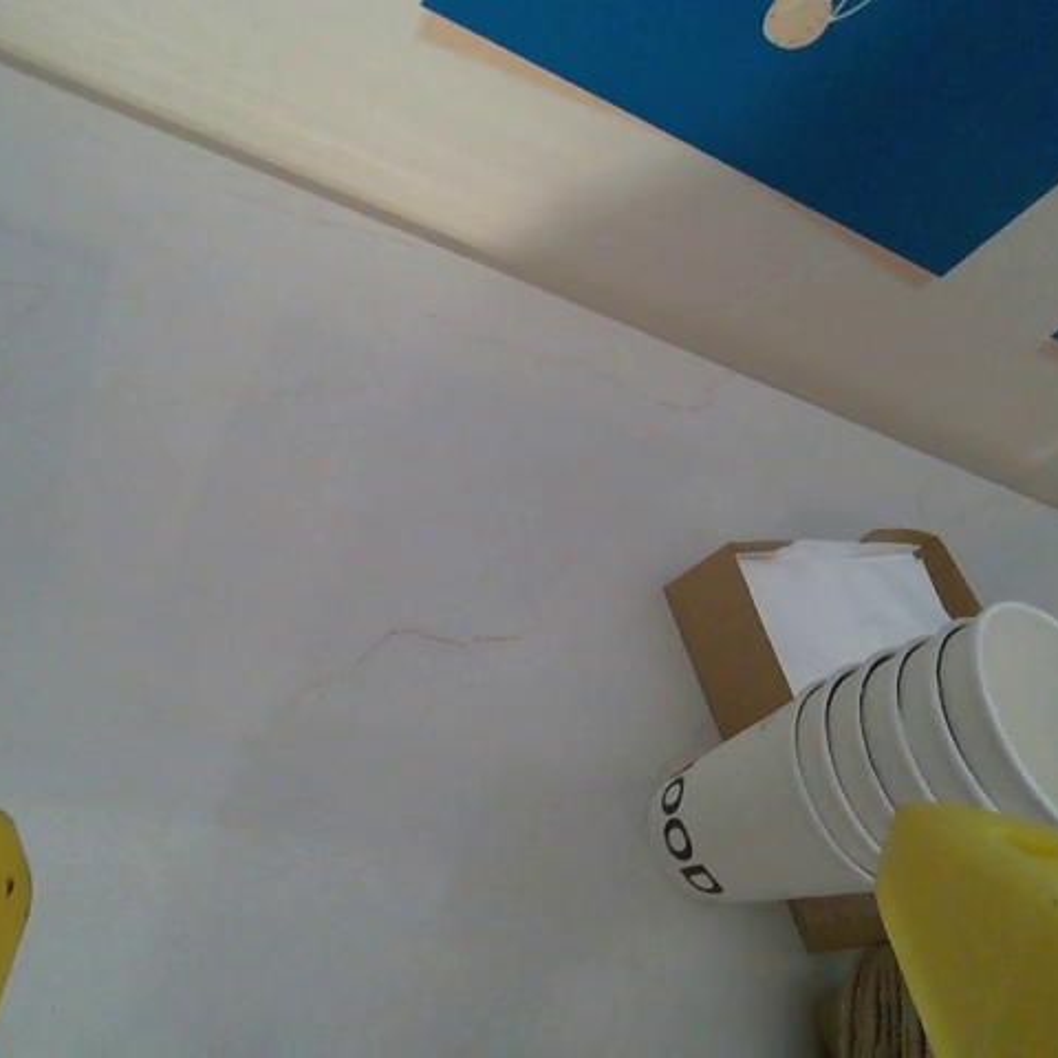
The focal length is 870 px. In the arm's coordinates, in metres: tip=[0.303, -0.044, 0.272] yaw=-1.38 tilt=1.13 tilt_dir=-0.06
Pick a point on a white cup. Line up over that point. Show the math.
White cup: pixel (737, 832)
Where the gripper would land: (91, 1042)
Error right in the picture ≈ 0.237 m
Error up in the picture ≈ 0.082 m
Picture right, in the arm's axes = (cos(yaw), sin(yaw)) = (cos(-1.38), sin(-1.38)) = (0.190, -0.982)
Picture up, in the arm's axes = (-sin(yaw), cos(yaw)) = (0.982, 0.190)
Move = error right × picture right + error up × picture up = 0.237 × (0.190, -0.982) + 0.082 × (0.982, 0.190) = (0.126, -0.217) m
New position = tip + move = (0.303, -0.044) + (0.126, -0.217) = (0.429, -0.261) m
Length of the move = √(0.126² + (-0.217)²) = 0.251 m
Lined up already (within 0.02 m)? 0.251 ≥ 0.02, so no
